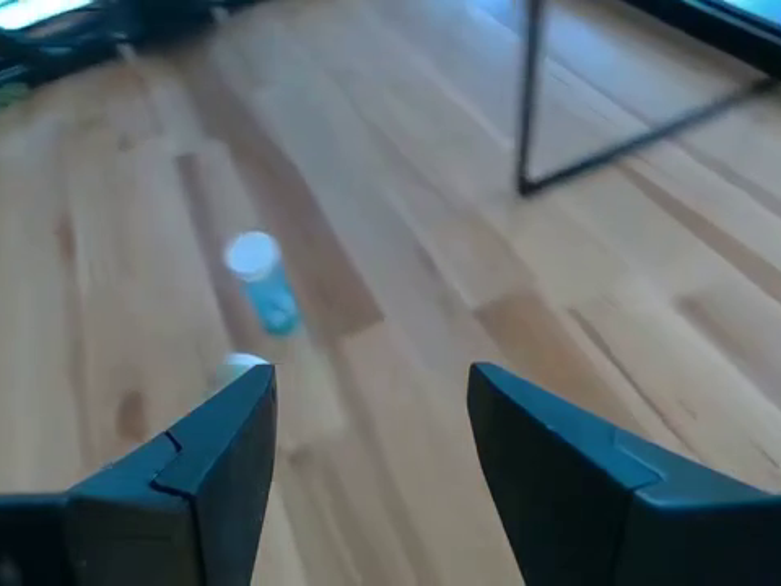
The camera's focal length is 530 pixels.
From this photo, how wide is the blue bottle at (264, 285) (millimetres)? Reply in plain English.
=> A grasp on the blue bottle at (264, 285) requires a jaw opening of about 24 mm.
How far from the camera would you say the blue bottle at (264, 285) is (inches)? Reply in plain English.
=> The blue bottle at (264, 285) sits 10.6 in from the camera.
